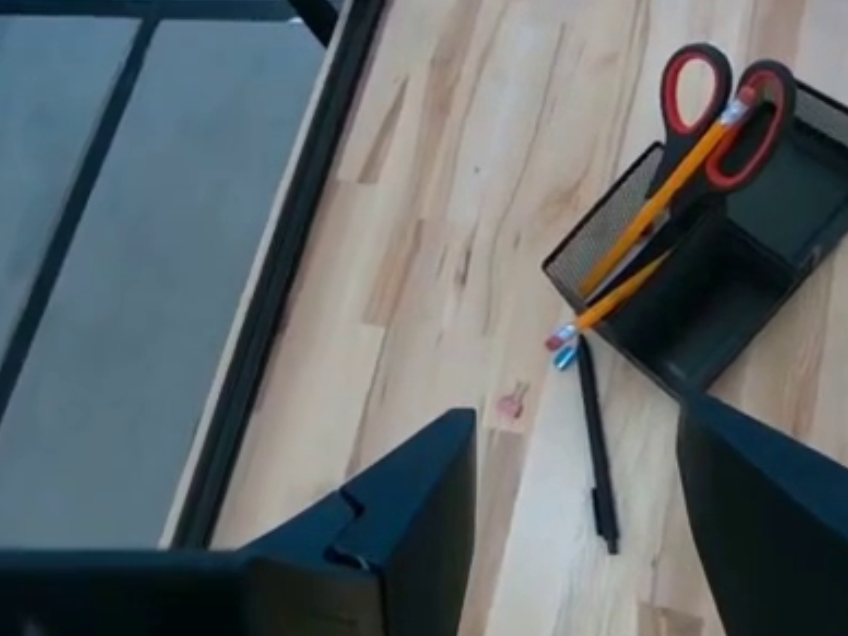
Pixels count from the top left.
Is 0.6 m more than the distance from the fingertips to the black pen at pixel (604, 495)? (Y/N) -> Y
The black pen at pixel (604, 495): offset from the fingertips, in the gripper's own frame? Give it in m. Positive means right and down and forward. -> (0.044, 0.213, 0.291)
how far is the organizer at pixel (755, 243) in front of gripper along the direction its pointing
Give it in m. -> 0.336
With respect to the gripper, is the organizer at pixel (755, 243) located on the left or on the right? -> right
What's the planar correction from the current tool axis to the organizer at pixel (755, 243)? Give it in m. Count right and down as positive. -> (0.138, 0.059)
